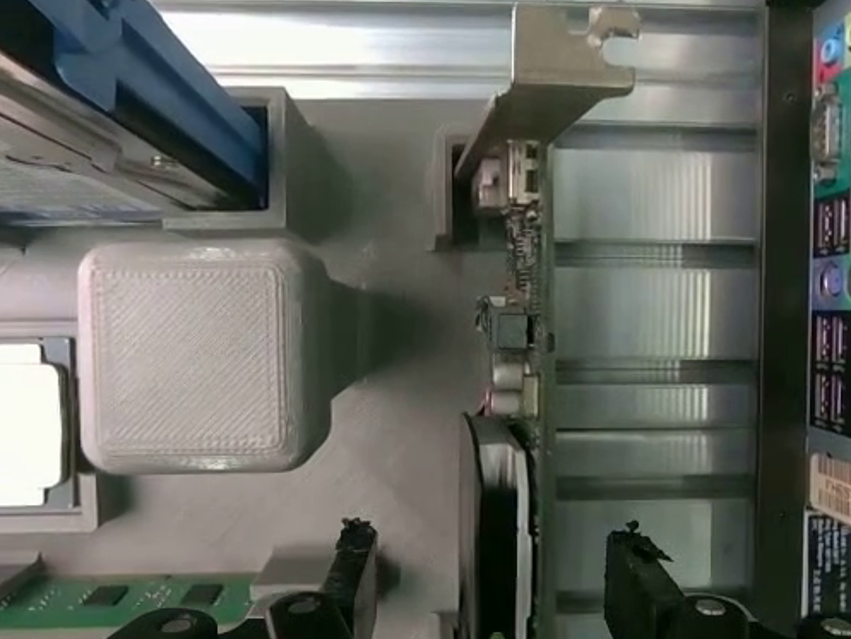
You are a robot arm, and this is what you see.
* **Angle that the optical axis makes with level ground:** 89°
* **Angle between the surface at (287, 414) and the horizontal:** 32°
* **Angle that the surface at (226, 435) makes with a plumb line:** 86°
